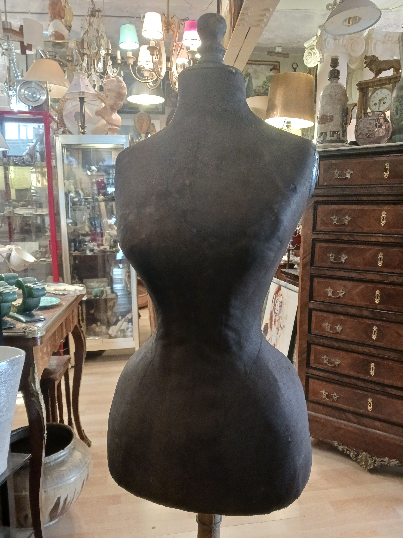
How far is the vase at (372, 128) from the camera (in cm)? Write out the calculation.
Opposite edges: (354, 128), (391, 128)
Real size ≈ 15.8 cm
Apparent size = 391 - 354 = 37 px
Focal length ≈ 420 px
Depth = focal length · real size / apparent size = 420 · 15.8 / 37 = 179.4 cm
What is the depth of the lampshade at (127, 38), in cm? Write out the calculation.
Opposite edges: (129, 23), (129, 49)
Real size ≈ 15.0 cm
Apparent size = 49 - 23 = 26 px
Depth = focal length · real size / apparent size = 420 · 15.0 / 26 = 242.3 cm
